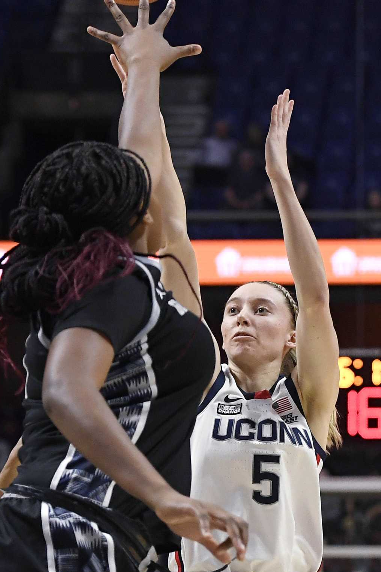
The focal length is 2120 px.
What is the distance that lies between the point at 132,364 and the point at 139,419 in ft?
0.29

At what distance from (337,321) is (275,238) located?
4831 mm

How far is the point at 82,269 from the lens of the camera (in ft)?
10.4

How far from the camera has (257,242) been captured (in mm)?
16859

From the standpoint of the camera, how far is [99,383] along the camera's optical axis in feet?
9.91

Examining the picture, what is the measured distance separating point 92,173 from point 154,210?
1.25 ft

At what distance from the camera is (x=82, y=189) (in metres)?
3.29

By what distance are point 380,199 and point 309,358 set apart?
1363 centimetres

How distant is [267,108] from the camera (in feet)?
73.9

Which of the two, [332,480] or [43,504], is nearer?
[43,504]

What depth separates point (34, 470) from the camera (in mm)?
3297

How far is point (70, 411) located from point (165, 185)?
2058 millimetres

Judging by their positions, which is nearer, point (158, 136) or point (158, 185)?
point (158, 136)

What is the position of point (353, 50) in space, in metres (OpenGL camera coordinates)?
(1.90, 2.73, -24.62)

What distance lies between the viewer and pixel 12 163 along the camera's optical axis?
942 inches

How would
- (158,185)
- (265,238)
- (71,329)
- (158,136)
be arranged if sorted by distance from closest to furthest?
1. (71,329)
2. (158,136)
3. (158,185)
4. (265,238)

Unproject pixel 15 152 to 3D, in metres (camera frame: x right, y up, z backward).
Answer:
(-2.00, 1.52, -24.24)

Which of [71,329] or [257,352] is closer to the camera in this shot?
[71,329]

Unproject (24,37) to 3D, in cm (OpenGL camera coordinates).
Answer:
(-195, 292, -2492)

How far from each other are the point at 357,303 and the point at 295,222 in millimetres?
13555

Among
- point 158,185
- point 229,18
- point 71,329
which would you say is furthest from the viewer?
point 229,18

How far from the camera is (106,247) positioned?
3.26 m

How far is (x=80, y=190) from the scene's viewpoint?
329cm
